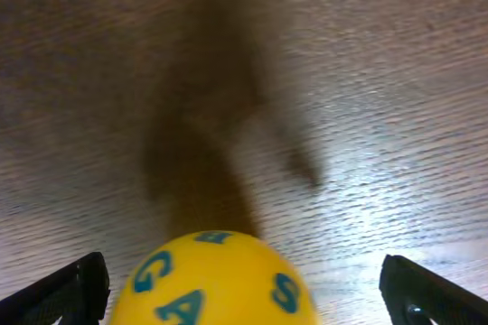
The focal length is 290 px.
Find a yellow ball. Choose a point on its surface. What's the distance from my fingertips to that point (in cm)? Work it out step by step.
Where the fingertips would meet: at (247, 269), depth ~ 9.5 cm
Yellow ball: at (215, 279), depth ~ 7.4 cm
Ahead = object depth - fingertip depth = 7.4 - 9.5 = -2.1 cm
Right of the fingertips ~ -0.8 cm
Down from the fingertips ~ -0.5 cm
Straight-line distance = sqrt(ahead**2 + right**2 + down**2) = sqrt((-2.1)**2 + (-0.8)**2 + (-0.5)**2) = 2.3 cm
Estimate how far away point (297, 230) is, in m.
0.123
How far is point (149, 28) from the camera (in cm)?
8.8
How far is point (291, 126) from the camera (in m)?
0.105
